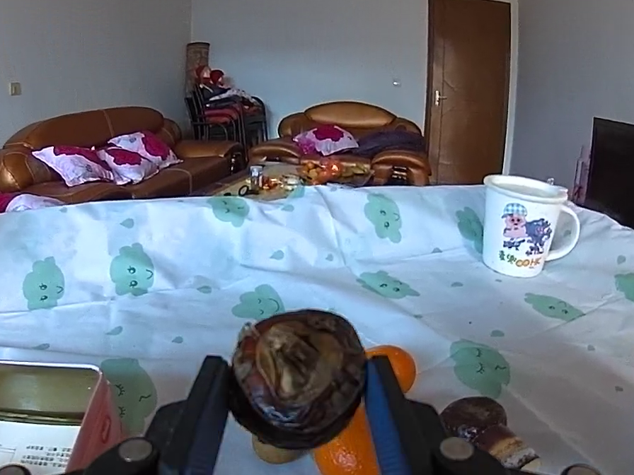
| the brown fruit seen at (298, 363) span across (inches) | 1.3 |
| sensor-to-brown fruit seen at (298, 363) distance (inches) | 4.3 |
